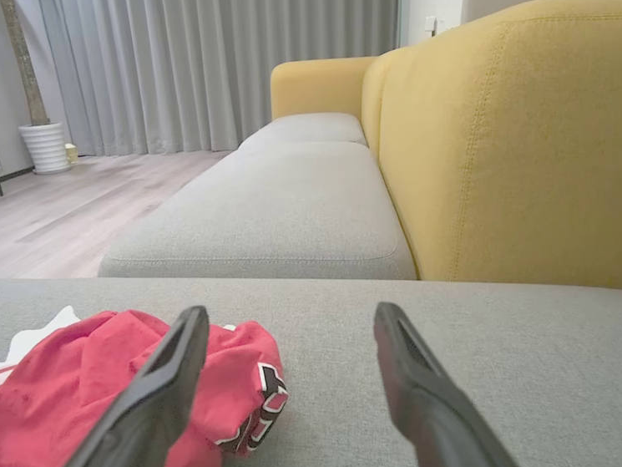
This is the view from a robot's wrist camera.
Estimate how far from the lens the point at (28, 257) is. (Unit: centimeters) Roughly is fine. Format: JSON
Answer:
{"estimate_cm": 160}
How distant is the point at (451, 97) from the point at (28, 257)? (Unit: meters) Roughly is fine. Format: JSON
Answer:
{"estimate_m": 1.69}
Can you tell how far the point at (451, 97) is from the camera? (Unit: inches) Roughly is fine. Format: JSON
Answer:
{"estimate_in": 24}
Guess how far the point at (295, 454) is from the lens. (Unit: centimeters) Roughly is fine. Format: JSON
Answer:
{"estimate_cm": 25}
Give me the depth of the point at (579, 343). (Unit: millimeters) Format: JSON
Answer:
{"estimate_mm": 364}
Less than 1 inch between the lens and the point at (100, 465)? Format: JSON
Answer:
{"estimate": false}
